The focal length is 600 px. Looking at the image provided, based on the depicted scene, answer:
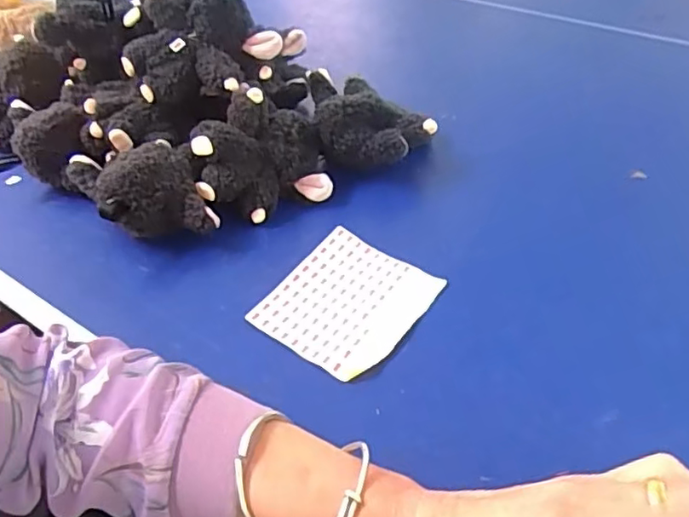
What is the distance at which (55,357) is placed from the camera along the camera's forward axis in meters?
0.325

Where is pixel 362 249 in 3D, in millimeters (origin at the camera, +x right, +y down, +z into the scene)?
(13, -8, 500)

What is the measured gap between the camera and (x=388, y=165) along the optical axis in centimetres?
55.8

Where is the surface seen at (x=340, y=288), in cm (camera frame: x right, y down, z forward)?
(-0.5, 2.2, 47.2)

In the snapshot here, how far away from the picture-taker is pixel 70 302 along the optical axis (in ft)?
1.479

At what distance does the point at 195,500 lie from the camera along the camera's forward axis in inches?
11.99

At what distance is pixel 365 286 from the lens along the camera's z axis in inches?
18.62

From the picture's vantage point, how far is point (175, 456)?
310 millimetres

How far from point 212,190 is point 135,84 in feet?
0.447

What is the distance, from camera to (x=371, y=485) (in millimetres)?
305

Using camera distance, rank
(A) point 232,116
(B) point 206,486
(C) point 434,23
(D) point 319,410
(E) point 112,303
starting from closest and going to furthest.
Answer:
(B) point 206,486 < (D) point 319,410 < (E) point 112,303 < (A) point 232,116 < (C) point 434,23

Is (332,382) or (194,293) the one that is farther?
(194,293)

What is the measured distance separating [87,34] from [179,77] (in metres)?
0.125

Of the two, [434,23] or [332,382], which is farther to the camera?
[434,23]

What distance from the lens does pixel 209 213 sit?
0.475m

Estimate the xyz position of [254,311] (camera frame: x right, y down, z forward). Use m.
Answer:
(-0.068, 0.038, 0.446)

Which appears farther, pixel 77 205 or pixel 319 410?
pixel 77 205

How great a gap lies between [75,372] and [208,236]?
187mm

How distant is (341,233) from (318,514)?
0.829 ft

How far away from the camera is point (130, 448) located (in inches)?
12.38

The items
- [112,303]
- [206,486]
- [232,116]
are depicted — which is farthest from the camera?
[232,116]

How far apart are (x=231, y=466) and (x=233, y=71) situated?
0.347 metres

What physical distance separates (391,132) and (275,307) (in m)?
0.194
